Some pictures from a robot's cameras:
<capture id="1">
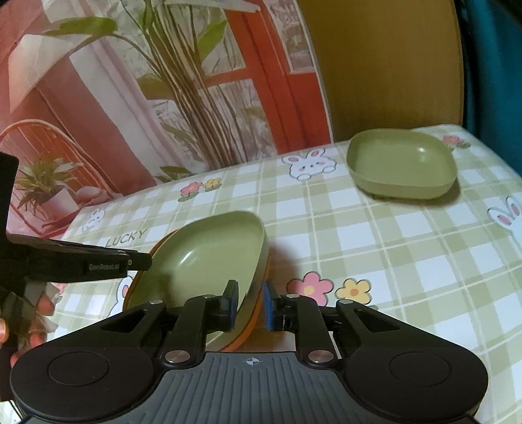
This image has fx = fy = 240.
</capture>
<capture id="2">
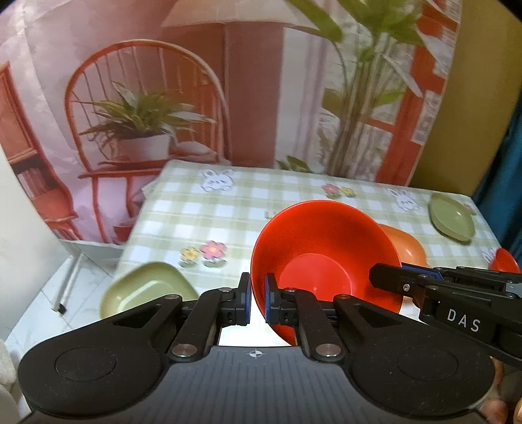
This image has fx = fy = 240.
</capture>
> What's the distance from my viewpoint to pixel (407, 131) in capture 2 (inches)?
18.1in
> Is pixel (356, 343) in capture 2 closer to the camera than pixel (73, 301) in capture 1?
yes
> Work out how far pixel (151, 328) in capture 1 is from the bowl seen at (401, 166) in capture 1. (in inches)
13.2in
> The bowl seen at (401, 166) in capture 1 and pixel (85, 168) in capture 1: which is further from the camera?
pixel (85, 168) in capture 1
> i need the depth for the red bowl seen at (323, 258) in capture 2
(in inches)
7.9in
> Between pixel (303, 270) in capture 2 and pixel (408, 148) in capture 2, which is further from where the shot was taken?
pixel (408, 148) in capture 2
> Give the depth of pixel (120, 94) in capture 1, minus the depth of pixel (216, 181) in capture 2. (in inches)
-5.8in
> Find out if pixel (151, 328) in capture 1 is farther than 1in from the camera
yes
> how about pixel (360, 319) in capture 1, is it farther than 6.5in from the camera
no
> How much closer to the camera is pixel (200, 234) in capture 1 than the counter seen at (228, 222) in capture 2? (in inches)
7.5in
